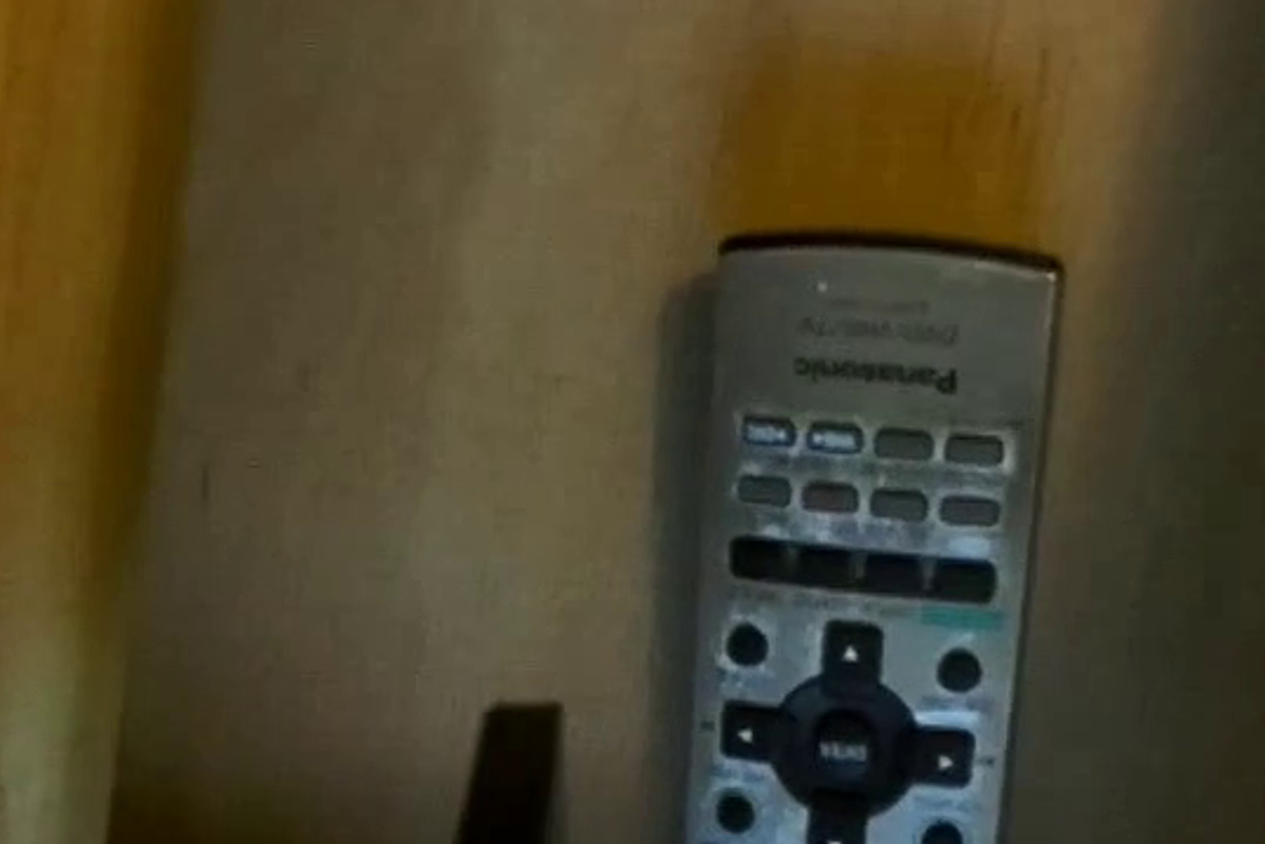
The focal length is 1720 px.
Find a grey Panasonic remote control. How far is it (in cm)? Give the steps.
Pixel: (885, 335)
Opposite edges: (698, 683), (1009, 710)
Size in pixels = √((1009 − 698)² + (710 − 683)²) = 312 px
True size ≈ 4.6 cm
Depth = focal length × true size ÷ size in pixels = 1720 × 4.6 ÷ 312 = 25.4 cm
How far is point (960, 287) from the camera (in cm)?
24.7
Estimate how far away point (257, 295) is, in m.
0.300
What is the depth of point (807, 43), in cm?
27.5
